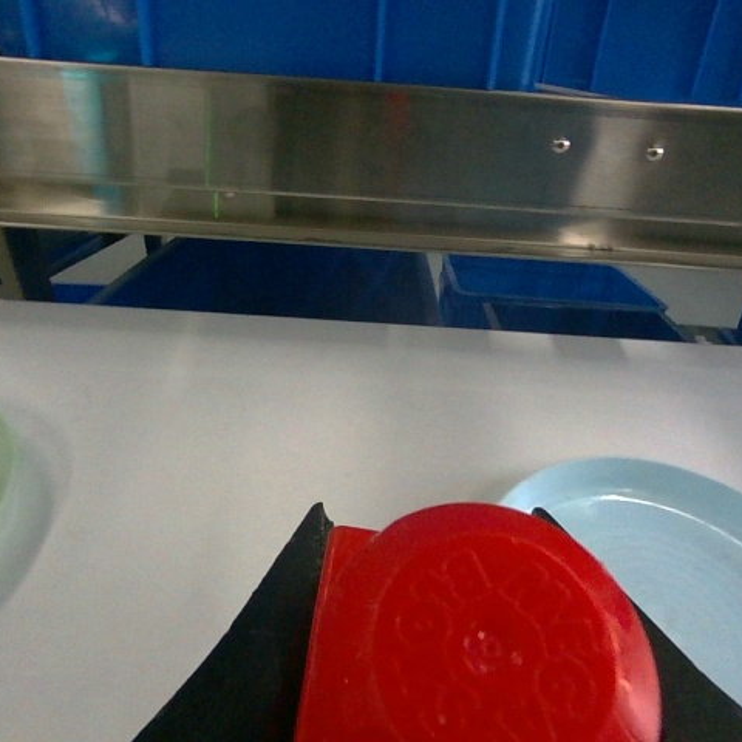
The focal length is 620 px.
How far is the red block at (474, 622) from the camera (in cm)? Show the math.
Physical size ≈ 3.5 cm
Endpoints: (314, 622), (640, 622)
Apparent size = 640 - 314 = 326 px
Distance from the camera = focal length · physical size / apparent size = 620 · 3.5 / 326 = 6.7 cm
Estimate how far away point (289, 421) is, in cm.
39.0
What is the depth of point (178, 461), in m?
0.355
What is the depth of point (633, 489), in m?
0.348
